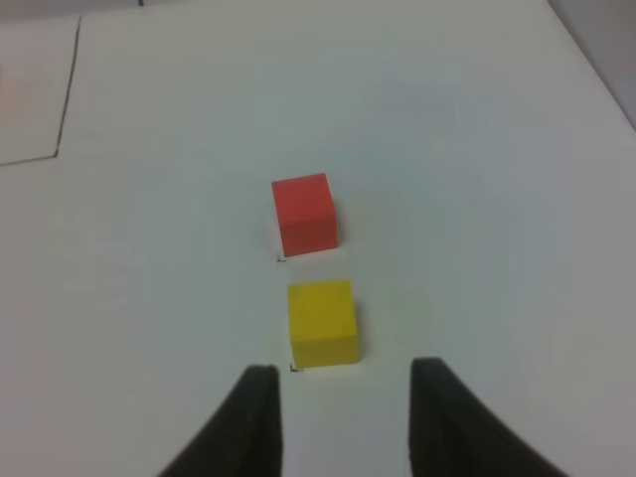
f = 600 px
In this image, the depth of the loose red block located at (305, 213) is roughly 41.3 centimeters.
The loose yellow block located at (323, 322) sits 35.9 centimeters from the camera.
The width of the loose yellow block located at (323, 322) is 4.0 centimeters.
